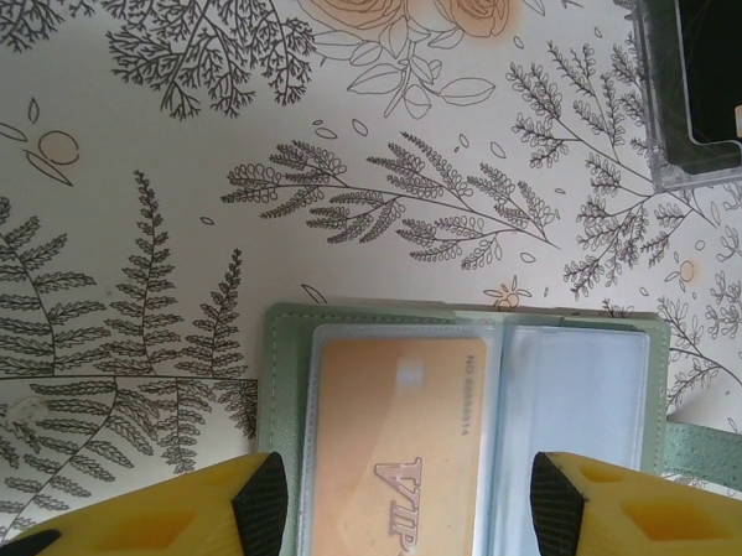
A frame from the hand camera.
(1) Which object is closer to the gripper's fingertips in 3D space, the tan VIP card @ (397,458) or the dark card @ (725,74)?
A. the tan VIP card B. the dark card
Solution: A.
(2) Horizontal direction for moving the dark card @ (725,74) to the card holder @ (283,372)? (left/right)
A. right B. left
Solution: B.
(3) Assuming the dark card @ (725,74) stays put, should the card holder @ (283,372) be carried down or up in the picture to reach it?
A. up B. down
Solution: A.
